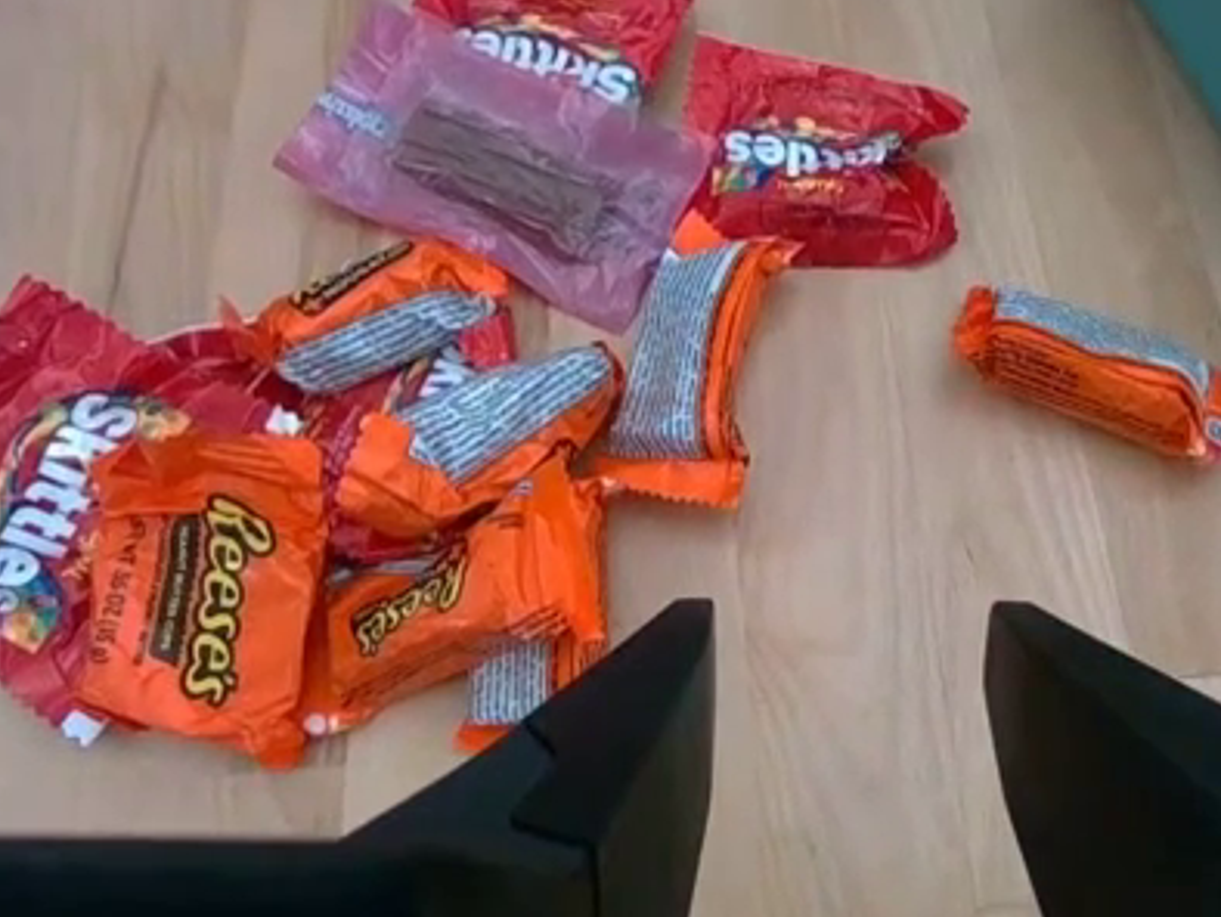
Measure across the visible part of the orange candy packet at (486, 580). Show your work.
Actual size ~ 7.0 cm
Opposite edges: (311, 648), (592, 540)
Size in pixels = sqrt((592 - 311)**2 + (648 - 540)**2) = 301 px
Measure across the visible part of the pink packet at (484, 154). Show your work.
Actual size ~ 11.0 cm
Opposite edges: (333, 84), (667, 240)
Size in pixels = sqrt((667 - 333)**2 + (240 - 84)**2) = 369 px
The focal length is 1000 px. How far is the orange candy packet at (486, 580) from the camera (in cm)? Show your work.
Depth = focal length * actual size / size in pixels = 1000 * 7.0 / 301 = 23.3 cm
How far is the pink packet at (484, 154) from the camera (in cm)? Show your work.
Depth = focal length * actual size / size in pixels = 1000 * 11.0 / 369 = 29.8 cm
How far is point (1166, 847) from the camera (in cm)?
6.8
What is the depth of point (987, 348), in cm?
25.5
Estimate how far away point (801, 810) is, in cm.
22.7
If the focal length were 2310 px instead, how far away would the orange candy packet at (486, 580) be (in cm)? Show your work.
Depth = focal length * actual size / size in pixels = 2310 * 7.0 / 301 = 53.7 cm
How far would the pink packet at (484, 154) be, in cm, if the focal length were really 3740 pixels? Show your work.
Depth = focal length * actual size / size in pixels = 3740 * 11.0 / 369 = 111.5 cm
